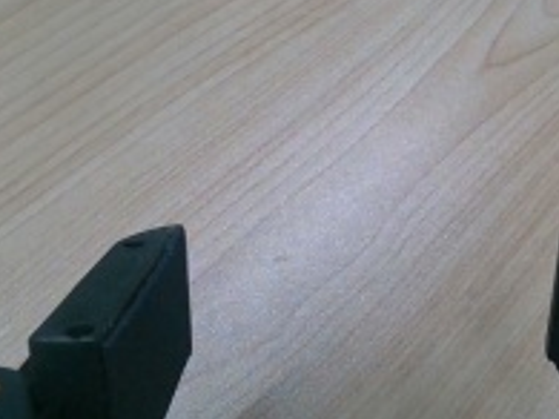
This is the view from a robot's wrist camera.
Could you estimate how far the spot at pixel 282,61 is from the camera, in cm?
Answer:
17.5 centimetres
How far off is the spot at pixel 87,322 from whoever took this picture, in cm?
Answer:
7.1 centimetres
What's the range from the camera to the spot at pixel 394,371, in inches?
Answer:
4.8 inches
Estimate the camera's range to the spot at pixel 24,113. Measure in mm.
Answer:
167 millimetres
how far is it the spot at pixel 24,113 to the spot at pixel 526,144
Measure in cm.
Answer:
13.0 centimetres
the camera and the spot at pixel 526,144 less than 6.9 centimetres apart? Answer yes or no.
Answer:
no
